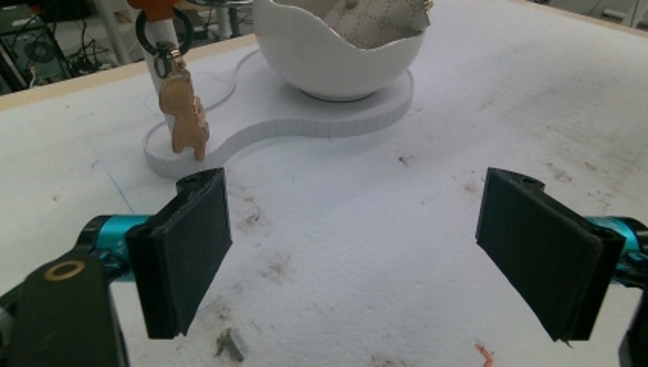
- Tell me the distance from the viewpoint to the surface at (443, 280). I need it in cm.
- 17.8 centimetres
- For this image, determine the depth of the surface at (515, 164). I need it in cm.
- 25.2 centimetres
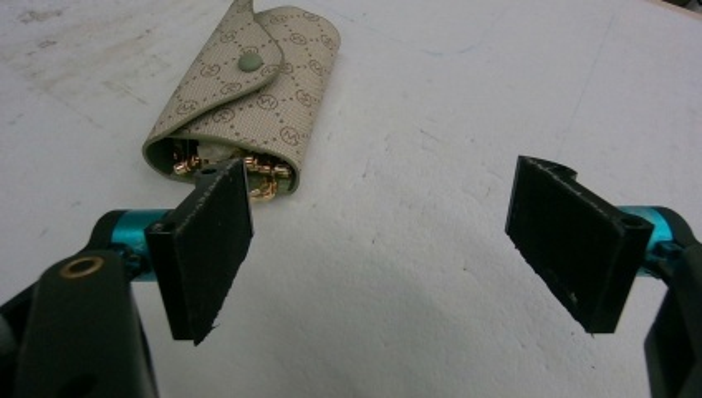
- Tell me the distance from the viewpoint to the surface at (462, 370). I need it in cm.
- 12.0 centimetres
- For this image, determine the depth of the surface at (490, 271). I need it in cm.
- 14.2 centimetres
